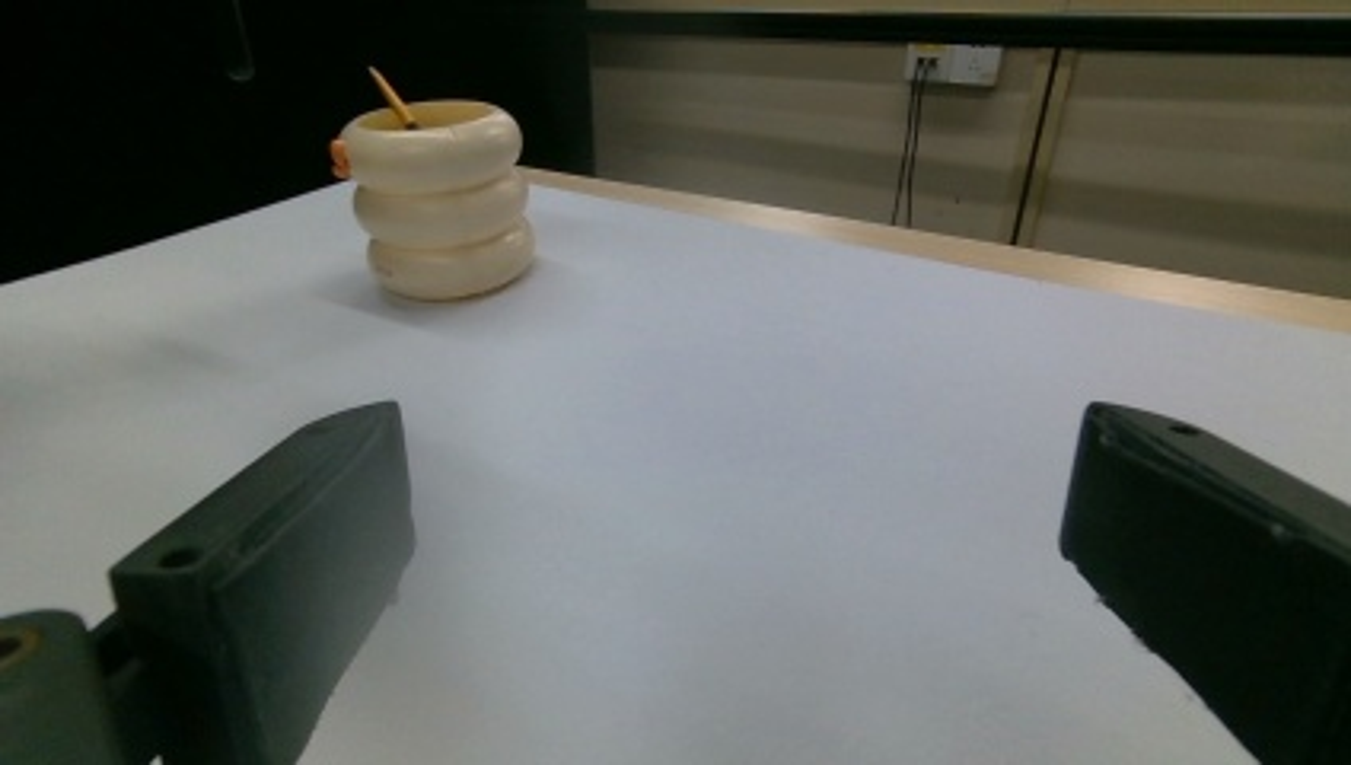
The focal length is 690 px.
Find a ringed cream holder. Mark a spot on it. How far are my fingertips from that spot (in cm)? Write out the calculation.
Where the fingertips would meet: pixel (729, 434), depth: about 11.2 cm
Ringed cream holder: pixel (444, 192), depth: about 37.7 cm
Ahead = object depth - fingertip depth = 37.7 - 11.2 = 26.5 cm
Right of the fingertips: about -13.4 cm
Down from the fingertips: about -11.3 cm
Total distance = sqrt(ahead^2 + right^2 + down^2) = sqrt(26.5^2 + (-13.4)^2 + (-11.3)^2) = 31.8 cm
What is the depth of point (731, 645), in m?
0.206
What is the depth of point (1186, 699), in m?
0.185
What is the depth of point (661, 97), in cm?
165.9
